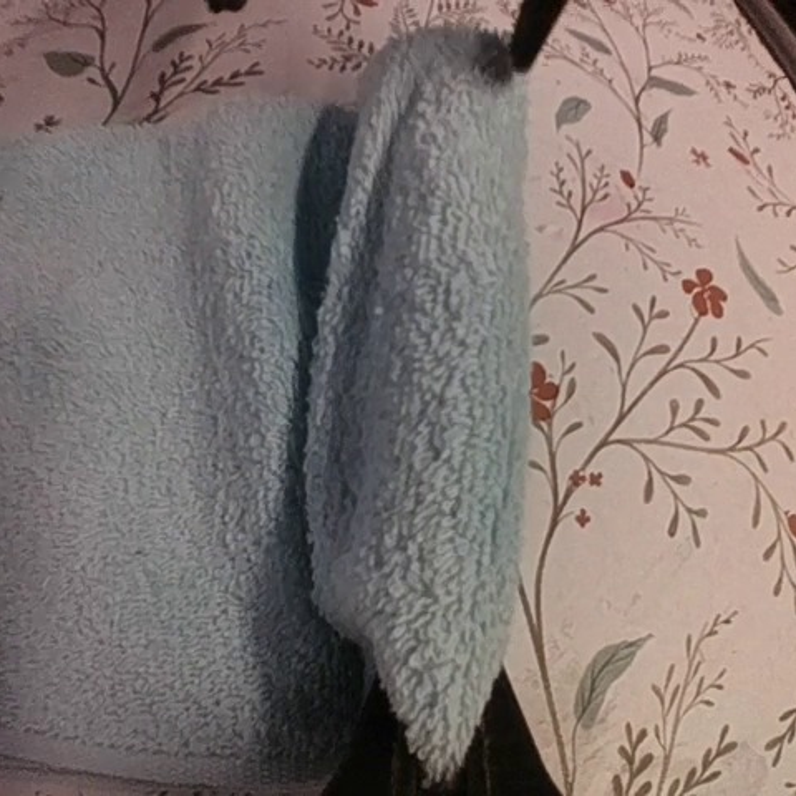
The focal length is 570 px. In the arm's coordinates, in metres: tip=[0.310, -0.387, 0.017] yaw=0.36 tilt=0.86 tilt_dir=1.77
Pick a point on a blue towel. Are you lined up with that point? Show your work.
Blue towel: pixel (221, 357)
Going straight down, the gripper lands at: (426, 667)
Offset right in the image ~ -0.045 m
Offset up in the image ~ 0.057 m
Image right, in the arm's axes = (cos(yaw), sin(yaw)) = (cos(0.36), sin(0.36)) = (0.936, 0.352)
Image up, in the arm's axes = (-sin(yaw), cos(yaw)) = (-0.352, 0.936)
Move = offset right * image right + offset up * image up = -0.045 * (0.936, 0.352) + 0.057 * (-0.352, 0.936) = (-0.062, 0.038) m
Target = tip + move = (0.310, -0.387) + (-0.062, 0.038) = (0.248, -0.349) m
Length of the move = sqrt((-0.062)**2 + 0.038**2) = 0.073 m
Lined up (within 0.02 m)? 0.073 >= 0.02, so no
